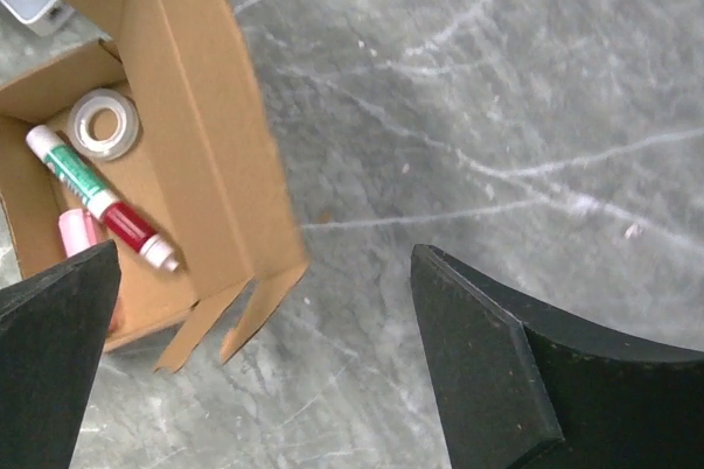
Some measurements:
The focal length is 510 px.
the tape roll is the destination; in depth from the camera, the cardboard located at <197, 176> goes farther
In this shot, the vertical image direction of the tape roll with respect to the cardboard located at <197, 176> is up.
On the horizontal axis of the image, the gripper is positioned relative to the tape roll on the right.
